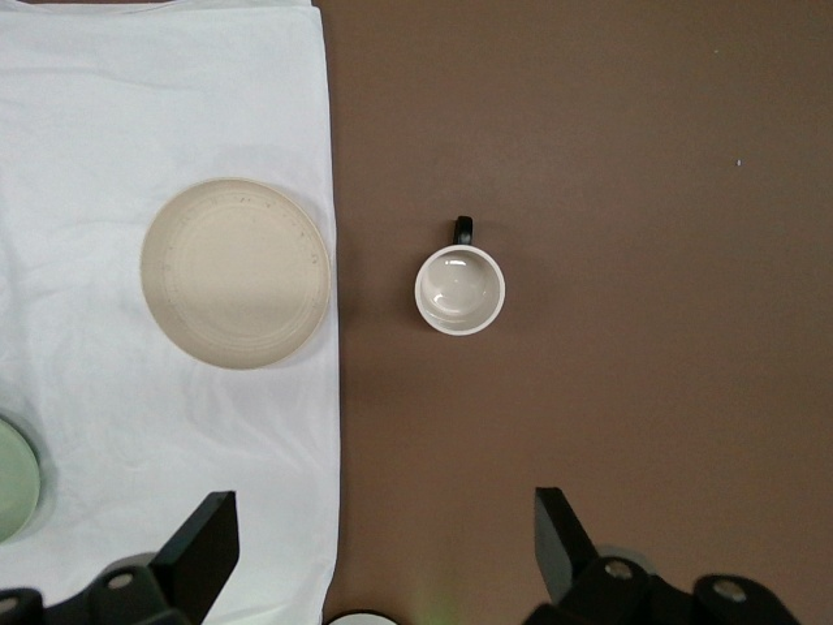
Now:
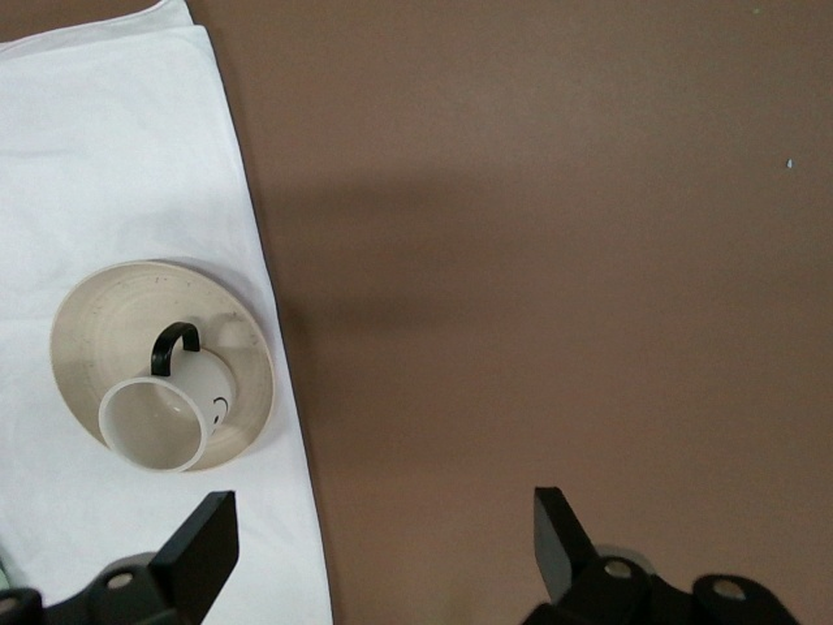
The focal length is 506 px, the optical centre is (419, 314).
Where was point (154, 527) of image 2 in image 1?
[189, 430]
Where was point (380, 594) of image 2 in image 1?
[384, 514]
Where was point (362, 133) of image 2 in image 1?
[426, 103]
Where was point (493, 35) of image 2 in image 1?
[533, 44]
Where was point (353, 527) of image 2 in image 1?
[369, 444]
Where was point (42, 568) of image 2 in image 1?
[75, 463]
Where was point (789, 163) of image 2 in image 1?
[738, 162]
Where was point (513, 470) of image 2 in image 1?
[514, 399]
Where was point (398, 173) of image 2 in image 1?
[450, 137]
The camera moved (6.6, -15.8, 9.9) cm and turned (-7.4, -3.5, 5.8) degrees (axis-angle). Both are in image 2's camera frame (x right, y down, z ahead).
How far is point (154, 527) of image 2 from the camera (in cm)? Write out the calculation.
Match in image 1: (189, 430)
Lens distortion: small
Without the rotation = (189, 430) rotated by (7.4, 3.5, -5.8) degrees = (239, 381)
Disparity in y = 381 - 527 = -146 px
Pixels from centre = 381 - 314 = 67 px
Depth = (focal length · move down - pixels from centre · move ahead) / disparity = (506 · (-15.8) - 67 · 9.9) / (-146) = (-7994.8 - 663.3) / (-146) = -8658.1 / (-146) = 59.3 cm
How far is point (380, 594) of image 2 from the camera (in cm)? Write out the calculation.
Match in image 1: (384, 514)
Lens distortion: small
Without the rotation = (384, 514) rotated by (7.4, 3.5, -5.8) degrees = (432, 442)
Disparity in y = 442 - 594 = -152 px
Pixels from centre = 442 - 314 = 128 px
Depth = (focal length · move down - pixels from centre · move ahead) / disparity = (506 · (-15.8) - 128 · 9.9) / (-152) = (-7994.8 - 1267.2) / (-152) = -9262 / (-152) = 60.9 cm
